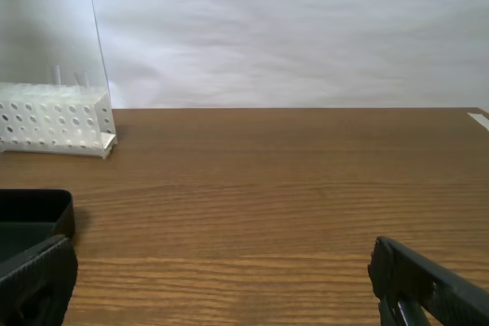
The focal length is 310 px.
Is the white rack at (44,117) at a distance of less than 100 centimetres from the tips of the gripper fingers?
Yes.
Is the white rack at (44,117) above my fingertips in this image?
Yes.
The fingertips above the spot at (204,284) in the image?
Yes.
